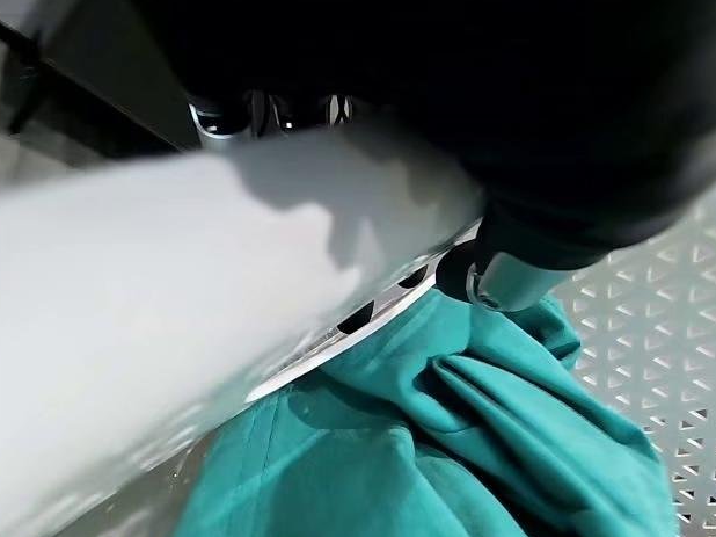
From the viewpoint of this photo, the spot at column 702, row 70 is 4.7 cm away.
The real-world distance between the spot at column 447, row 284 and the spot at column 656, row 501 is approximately 9.5 cm.
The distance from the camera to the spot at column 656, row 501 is 10.6 cm.
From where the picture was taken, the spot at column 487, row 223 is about 8.2 cm away.
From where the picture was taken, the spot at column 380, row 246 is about 7.4 cm away.
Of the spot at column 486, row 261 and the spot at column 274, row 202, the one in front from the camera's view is the spot at column 274, row 202.
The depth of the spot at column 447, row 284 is 10.8 cm.
